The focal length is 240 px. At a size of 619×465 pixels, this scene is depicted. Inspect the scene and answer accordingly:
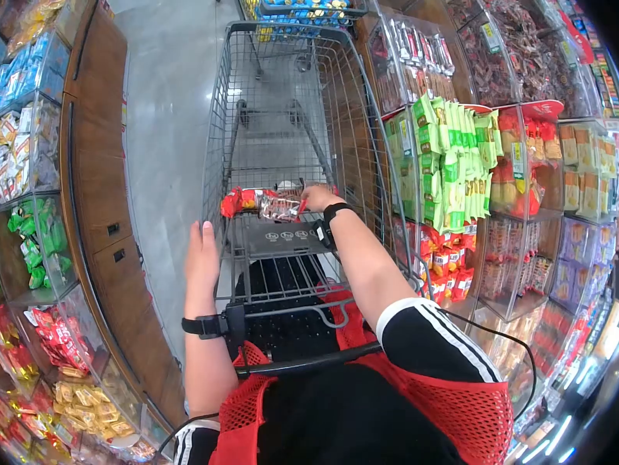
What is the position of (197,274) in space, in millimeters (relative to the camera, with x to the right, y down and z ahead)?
(-169, 66, 331)

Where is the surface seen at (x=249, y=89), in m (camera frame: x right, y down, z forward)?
(-0.331, -0.822, 1.157)

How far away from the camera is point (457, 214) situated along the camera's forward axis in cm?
52.7

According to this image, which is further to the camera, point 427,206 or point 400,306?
point 427,206

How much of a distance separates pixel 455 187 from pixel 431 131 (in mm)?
136

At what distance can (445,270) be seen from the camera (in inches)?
27.05

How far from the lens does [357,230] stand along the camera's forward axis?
0.419 m

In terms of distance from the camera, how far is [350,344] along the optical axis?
0.463 meters

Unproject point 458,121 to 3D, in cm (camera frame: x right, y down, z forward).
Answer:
(38.9, -27.4, 47.1)

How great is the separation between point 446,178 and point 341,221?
0.857 feet

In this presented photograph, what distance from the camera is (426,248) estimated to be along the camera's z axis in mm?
618

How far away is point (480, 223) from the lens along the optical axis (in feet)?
2.081

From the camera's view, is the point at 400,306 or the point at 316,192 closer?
the point at 400,306

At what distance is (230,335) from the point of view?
0.340m

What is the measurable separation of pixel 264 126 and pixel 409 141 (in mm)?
939

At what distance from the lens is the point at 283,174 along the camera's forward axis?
4.689 ft

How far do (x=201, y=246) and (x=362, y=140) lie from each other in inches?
28.16

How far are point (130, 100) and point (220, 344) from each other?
1.410m

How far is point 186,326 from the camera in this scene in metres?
0.309

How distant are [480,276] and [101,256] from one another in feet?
4.737
